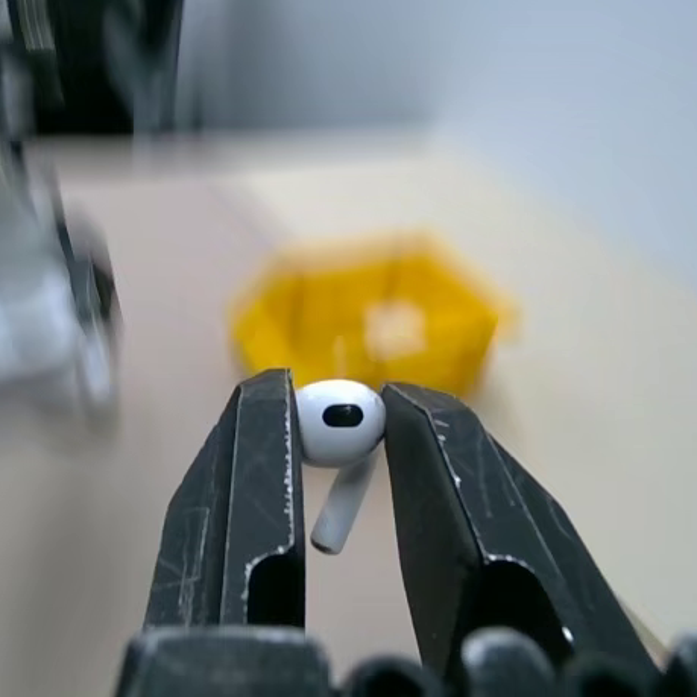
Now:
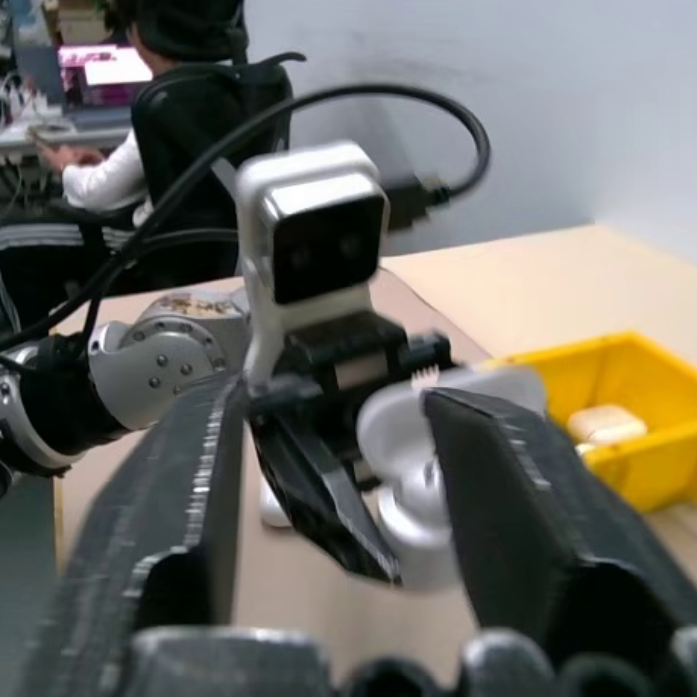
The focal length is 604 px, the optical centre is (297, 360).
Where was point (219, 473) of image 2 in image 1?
on the gripper
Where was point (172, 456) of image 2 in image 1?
on the gripper
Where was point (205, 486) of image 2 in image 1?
on the gripper
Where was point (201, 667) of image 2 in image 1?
on the gripper
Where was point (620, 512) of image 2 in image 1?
on the gripper
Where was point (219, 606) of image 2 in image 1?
on the gripper
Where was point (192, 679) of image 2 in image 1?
on the gripper
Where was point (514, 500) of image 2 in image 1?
on the gripper
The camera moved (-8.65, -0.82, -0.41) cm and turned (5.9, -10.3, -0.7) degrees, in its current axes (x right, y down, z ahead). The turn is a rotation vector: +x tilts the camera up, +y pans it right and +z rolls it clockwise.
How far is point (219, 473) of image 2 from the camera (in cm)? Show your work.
In image 1: it moves with the camera, so can't triangulate
Depth ≈ 6.8 cm
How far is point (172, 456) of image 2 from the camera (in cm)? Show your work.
In image 1: it moves with the camera, so can't triangulate
Depth ≈ 7.0 cm
